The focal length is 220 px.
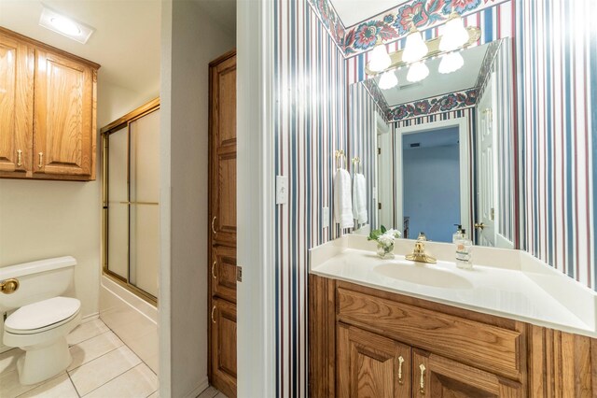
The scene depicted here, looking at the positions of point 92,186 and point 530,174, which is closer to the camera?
point 530,174

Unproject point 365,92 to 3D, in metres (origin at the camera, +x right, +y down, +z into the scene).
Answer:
(0.48, -0.76, 1.60)

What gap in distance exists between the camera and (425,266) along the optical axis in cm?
122

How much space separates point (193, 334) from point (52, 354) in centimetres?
112

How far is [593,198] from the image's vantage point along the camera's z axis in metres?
0.62

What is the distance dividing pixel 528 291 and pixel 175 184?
5.58 feet

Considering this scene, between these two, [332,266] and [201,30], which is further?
[201,30]

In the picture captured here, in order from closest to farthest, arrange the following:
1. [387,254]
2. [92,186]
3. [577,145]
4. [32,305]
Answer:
1. [577,145]
2. [387,254]
3. [32,305]
4. [92,186]

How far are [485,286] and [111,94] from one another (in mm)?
3357

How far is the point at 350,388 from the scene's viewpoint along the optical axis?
1020mm

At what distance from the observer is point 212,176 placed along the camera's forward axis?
146 cm

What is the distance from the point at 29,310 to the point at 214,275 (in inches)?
57.4

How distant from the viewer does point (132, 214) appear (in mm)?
2008

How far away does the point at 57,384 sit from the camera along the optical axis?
4.90ft

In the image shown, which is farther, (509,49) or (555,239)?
(509,49)

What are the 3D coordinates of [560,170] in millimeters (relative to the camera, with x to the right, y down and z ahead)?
(899, -98, 769)

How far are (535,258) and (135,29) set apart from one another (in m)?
2.66

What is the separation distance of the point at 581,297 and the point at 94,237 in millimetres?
3300

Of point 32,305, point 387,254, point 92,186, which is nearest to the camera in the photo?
point 387,254

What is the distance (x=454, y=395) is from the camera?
2.65ft

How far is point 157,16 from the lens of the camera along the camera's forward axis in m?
1.47

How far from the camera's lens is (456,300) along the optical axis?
2.65ft

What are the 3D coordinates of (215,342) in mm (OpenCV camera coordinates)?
(-529, 907, 1417)
